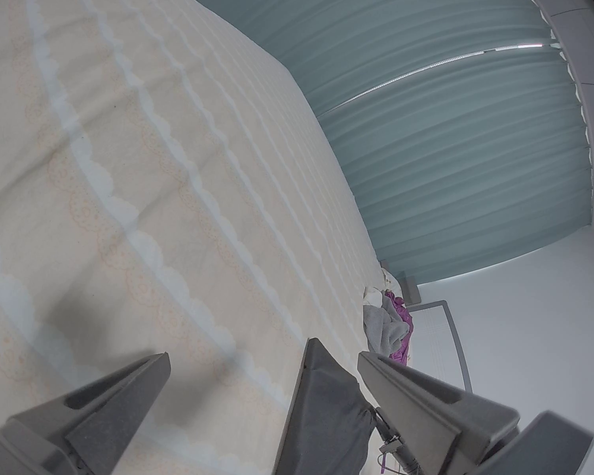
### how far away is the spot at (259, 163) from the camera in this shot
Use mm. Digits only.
279

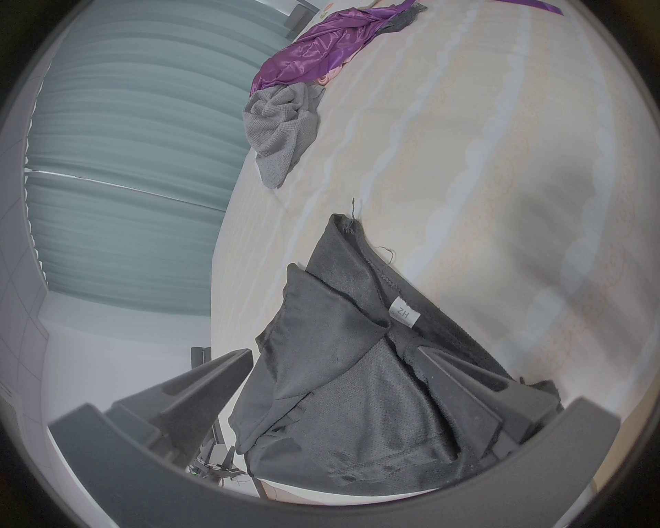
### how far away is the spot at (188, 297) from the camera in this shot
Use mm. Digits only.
1847

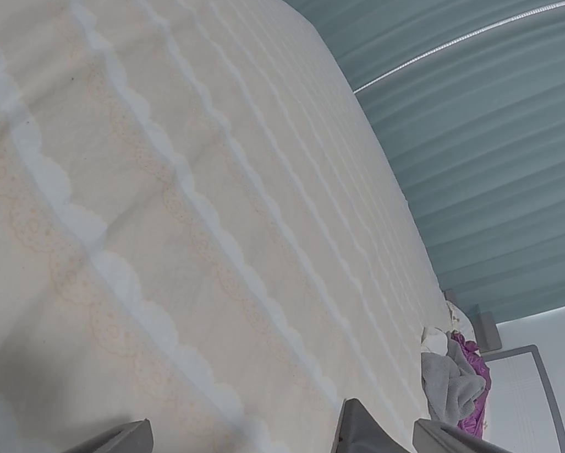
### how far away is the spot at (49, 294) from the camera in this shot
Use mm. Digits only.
90

